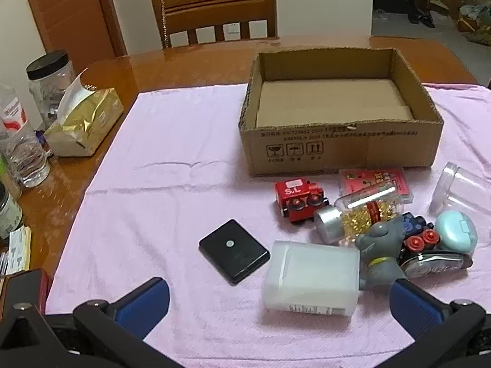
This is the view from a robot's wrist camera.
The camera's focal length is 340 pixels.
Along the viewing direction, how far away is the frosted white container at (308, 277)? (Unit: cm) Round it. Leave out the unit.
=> 29
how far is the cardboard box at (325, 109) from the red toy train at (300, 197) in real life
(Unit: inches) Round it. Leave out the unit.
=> 8
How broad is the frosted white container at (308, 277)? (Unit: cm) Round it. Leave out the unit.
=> 8
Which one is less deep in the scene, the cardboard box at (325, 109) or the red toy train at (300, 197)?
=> red toy train
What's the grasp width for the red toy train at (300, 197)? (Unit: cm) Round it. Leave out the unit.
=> 5
